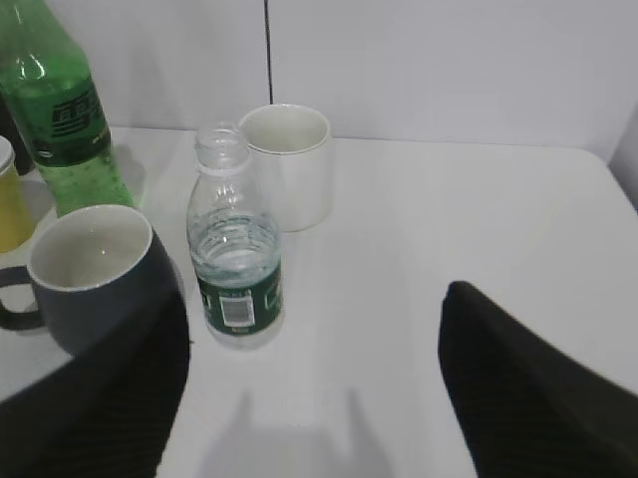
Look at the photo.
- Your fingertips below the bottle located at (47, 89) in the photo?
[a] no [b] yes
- [b]
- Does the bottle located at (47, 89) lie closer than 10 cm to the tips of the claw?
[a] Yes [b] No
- [b]
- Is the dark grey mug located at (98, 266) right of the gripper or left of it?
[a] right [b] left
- [b]
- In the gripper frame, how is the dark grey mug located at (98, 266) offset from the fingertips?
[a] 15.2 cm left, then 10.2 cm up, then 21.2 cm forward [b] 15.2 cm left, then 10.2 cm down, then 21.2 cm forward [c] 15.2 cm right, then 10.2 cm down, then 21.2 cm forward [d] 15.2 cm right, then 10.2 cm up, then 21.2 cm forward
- [b]
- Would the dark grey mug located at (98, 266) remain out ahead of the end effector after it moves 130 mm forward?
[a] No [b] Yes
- [b]
